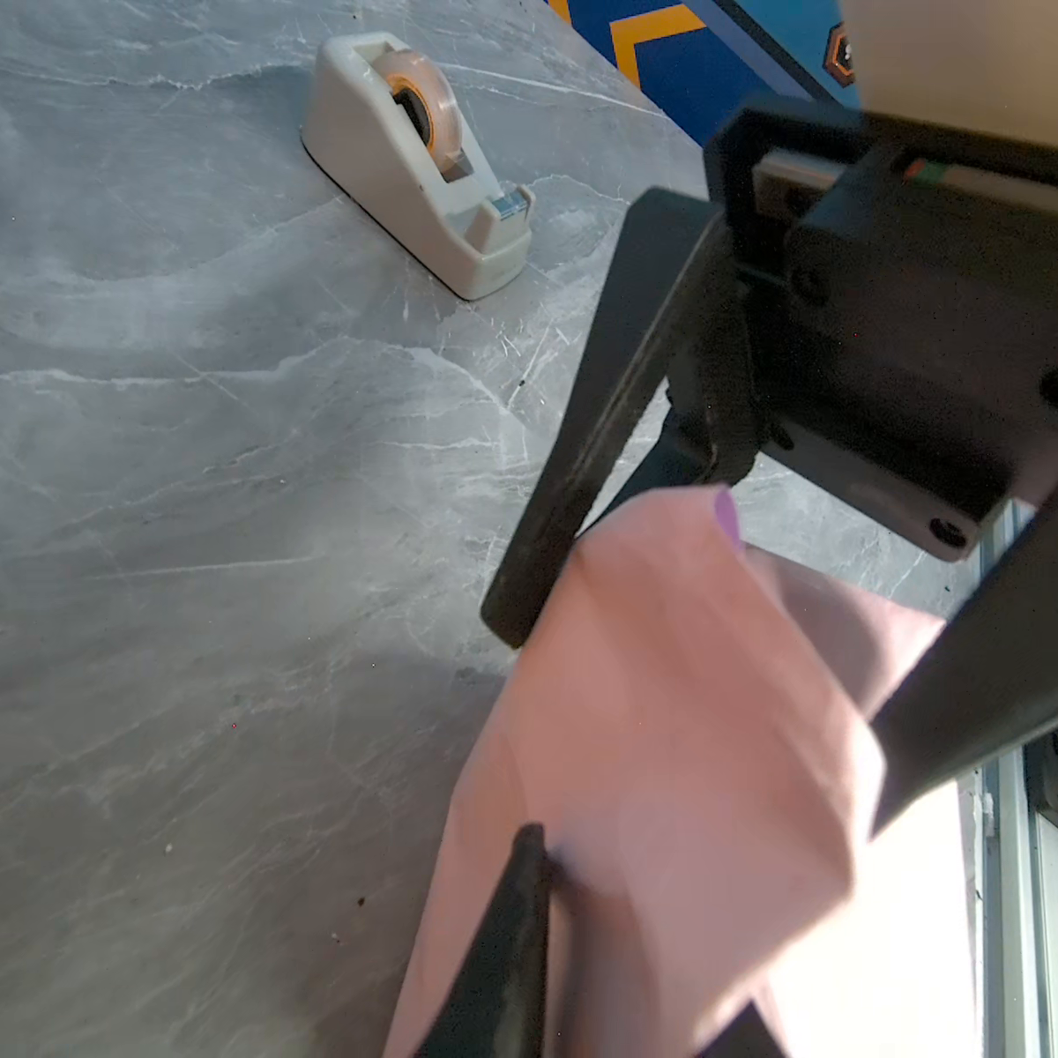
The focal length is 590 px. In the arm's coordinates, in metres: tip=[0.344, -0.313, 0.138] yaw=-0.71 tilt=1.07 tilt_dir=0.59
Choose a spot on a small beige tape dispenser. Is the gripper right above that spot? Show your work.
Small beige tape dispenser: at (386, 134)
Going straight down, the gripper lands at: (416, 885)
Offset right in the image ≈ -0.066 m
Offset up in the image ≈ 0.279 m
Image right, in the arm's axes = (cos(yaw), sin(yaw)) = (cos(-0.71), sin(-0.71)) = (0.758, -0.652)
Image up, in the arm's axes = (-sin(yaw), cos(yaw)) = (0.652, 0.758)
Move = offset right × image right + offset up × image up = -0.066 × (0.758, -0.652) + 0.279 × (0.652, 0.758) = (0.132, 0.255) m
Goal = tip + move = (0.344, -0.313) + (0.132, 0.255) = (0.476, -0.058) m
Distance to move = √(0.132² + 0.255²) = 0.287 m
Lined up (within 0.02 m)? 0.287 ≥ 0.02, so no
